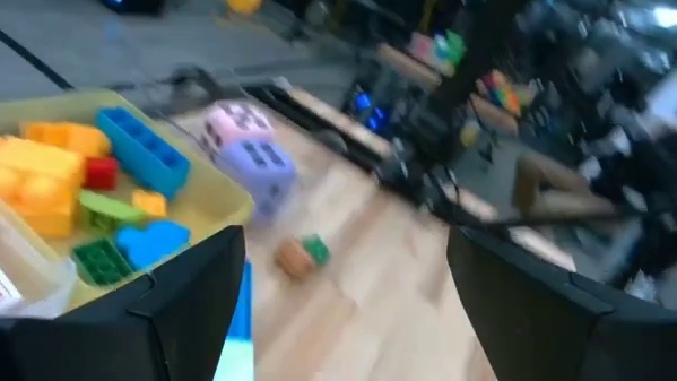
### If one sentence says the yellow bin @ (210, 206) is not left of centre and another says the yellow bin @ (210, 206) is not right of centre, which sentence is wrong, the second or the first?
the first

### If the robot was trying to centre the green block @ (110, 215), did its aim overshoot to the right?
yes

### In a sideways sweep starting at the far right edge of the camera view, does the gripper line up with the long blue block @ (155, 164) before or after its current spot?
after

